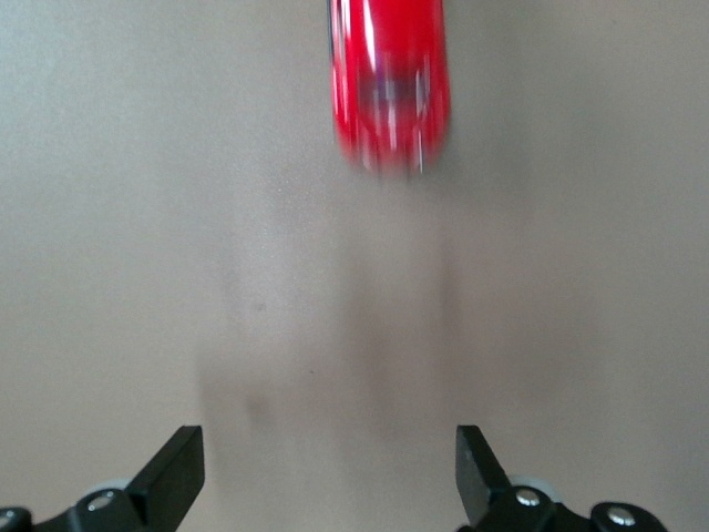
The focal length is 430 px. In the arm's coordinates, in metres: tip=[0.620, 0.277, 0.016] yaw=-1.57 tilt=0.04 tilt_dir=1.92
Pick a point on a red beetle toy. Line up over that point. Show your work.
Red beetle toy: pixel (388, 43)
Going straight down, the gripper lands at: (337, 404)
Gap right in the image ≈ 0.024 m
Gap up in the image ≈ 0.140 m
Image right, in the arm's axes = (cos(yaw), sin(yaw)) = (cos(-1.57), sin(-1.57)) = (0.001, -1.000)
Image up, in the arm's axes = (-sin(yaw), cos(yaw)) = (1.000, 0.001)
Move = gap right · image right + gap up · image up = 0.024 · (0.001, -1.000) + 0.140 · (1.000, 0.001) = (0.140, -0.024) m
Target = tip + move = (0.620, 0.277) + (0.140, -0.024) = (0.760, 0.253) m
Distance to move = √(0.140² + (-0.024)²) = 0.142 m
Lined up to begin with (within 0.02 m)? 0.142 ≥ 0.02, so no
